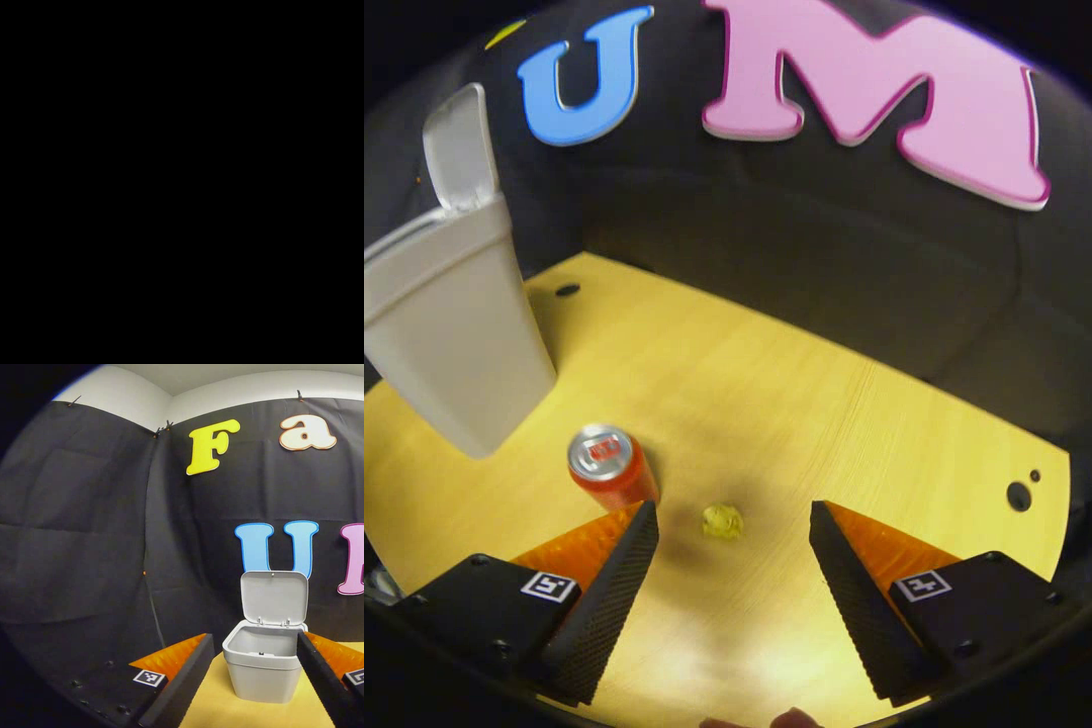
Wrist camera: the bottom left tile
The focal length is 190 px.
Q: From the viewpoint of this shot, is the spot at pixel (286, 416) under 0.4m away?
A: Nope.
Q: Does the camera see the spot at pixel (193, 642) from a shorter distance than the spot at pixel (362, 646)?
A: Yep.
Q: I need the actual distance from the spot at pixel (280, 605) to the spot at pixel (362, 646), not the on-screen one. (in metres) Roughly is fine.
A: About 0.57m.
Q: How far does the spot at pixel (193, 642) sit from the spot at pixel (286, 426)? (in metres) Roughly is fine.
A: About 0.89m.
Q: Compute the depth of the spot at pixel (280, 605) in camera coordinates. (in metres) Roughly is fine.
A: About 0.46m.
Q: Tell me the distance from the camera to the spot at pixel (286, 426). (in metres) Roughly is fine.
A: About 0.55m.
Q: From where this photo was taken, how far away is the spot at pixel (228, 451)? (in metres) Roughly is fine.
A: About 0.73m.
